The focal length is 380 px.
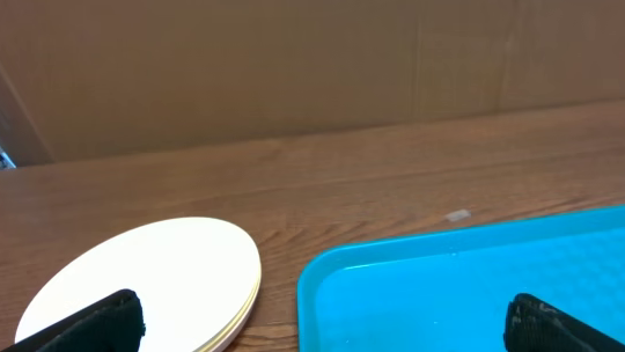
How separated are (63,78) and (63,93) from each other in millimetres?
26

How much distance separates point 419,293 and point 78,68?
590 mm

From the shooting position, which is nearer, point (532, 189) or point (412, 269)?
point (412, 269)

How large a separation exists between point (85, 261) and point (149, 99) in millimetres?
327

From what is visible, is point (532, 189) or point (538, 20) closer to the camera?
point (532, 189)

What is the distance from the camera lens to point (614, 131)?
513 mm

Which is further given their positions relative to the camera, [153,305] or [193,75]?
[193,75]

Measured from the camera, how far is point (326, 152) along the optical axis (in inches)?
21.86

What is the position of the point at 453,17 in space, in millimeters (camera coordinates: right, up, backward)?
(205, 229, -537)

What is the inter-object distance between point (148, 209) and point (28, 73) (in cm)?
33.6

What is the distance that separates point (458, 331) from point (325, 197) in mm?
222

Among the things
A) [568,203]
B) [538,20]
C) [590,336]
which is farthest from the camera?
[538,20]

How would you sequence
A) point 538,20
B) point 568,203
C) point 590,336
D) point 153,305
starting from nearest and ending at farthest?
point 590,336
point 153,305
point 568,203
point 538,20

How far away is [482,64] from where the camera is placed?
0.57m

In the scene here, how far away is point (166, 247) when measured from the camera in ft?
1.28

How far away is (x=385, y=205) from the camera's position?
1.382 feet

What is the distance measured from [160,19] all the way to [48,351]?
22.20 inches

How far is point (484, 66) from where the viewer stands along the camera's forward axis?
0.58 metres

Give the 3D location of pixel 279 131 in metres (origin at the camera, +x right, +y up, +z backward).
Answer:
(-0.054, 0.074, -0.630)

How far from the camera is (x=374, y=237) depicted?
37.5cm

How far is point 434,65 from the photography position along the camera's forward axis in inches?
22.58

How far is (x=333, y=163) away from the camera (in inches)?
20.50

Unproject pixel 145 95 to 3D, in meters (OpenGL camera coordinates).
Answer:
(-0.264, 0.127, -0.602)
